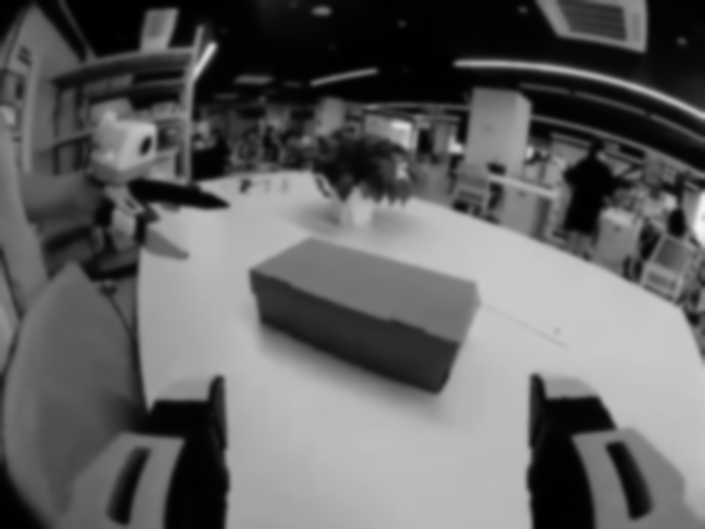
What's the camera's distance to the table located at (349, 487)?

7.7 in

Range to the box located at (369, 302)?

12.8 in

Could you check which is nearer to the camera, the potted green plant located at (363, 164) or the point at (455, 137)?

The potted green plant located at (363, 164)

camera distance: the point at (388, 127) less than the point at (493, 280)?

No

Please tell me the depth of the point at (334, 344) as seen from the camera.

14.0 in

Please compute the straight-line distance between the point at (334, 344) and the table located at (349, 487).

7.5 in

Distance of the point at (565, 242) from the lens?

84.8 in

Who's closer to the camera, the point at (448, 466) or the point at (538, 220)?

The point at (448, 466)

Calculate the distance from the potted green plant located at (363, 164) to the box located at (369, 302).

20.6 in

